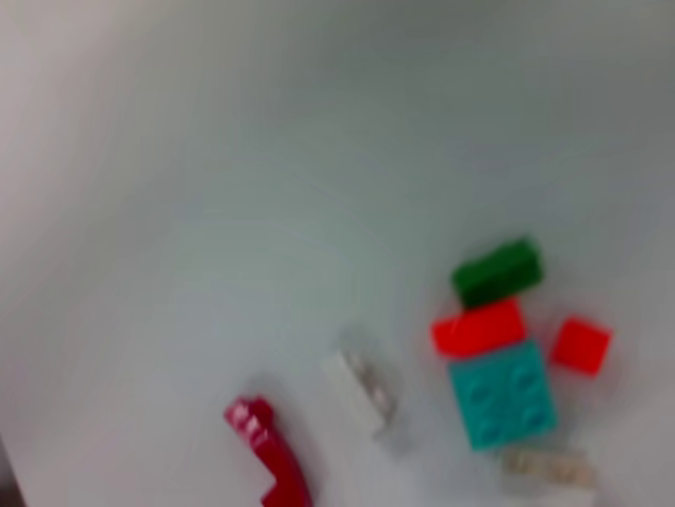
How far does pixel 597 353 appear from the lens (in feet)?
0.771

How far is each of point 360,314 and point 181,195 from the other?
93mm

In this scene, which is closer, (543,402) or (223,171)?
(543,402)

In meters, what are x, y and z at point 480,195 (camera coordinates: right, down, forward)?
(0.055, -0.025, 0.260)

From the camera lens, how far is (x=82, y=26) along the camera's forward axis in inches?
11.69

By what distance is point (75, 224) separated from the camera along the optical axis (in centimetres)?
28.0

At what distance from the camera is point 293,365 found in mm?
256

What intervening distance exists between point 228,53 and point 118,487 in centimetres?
18.8

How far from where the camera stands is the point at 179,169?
279mm

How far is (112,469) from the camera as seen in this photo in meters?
0.258

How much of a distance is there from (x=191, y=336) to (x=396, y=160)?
0.367 feet

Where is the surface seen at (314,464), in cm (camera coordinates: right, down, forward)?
(-1.1, 8.0, 24.8)

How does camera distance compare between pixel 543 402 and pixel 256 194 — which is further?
pixel 256 194

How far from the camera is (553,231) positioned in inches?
9.98

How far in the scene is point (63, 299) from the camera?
27.4 cm

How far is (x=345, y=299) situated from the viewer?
0.259 metres

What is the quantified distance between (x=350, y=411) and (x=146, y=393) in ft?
0.284

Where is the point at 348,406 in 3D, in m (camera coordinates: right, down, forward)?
(0.002, 0.055, 0.238)

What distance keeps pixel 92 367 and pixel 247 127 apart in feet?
0.394

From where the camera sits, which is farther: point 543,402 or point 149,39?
point 149,39

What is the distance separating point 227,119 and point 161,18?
5.9 centimetres
